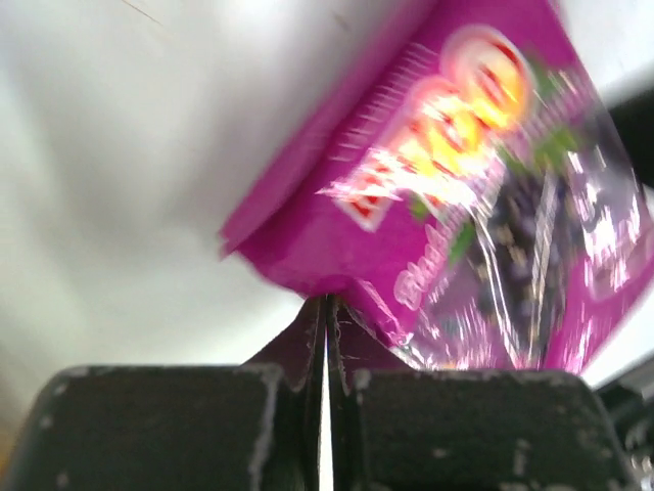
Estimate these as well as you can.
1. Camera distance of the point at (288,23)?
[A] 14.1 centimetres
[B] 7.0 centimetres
A
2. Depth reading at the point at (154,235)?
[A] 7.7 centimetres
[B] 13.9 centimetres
B
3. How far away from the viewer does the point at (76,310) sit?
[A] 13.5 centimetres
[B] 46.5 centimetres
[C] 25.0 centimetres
A
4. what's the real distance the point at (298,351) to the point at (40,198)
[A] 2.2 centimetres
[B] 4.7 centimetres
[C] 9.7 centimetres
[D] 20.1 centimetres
C
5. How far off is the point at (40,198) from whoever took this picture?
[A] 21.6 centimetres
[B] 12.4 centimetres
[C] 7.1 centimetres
B
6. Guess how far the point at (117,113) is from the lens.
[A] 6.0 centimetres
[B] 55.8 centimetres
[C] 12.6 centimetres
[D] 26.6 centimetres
C
